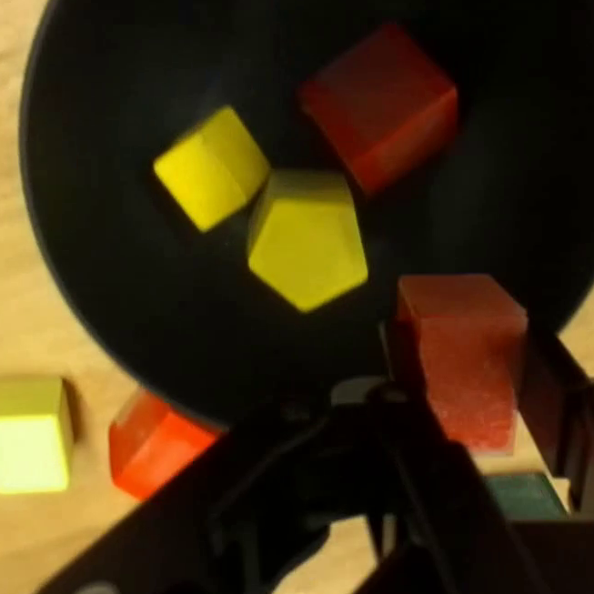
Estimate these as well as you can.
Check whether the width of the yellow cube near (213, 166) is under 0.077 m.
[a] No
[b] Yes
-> b
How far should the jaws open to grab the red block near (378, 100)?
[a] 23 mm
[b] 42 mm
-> b
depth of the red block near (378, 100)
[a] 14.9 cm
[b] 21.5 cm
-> b
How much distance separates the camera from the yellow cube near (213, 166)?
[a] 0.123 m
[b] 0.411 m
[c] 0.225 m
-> c
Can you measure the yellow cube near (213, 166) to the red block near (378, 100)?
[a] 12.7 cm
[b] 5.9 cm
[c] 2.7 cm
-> b
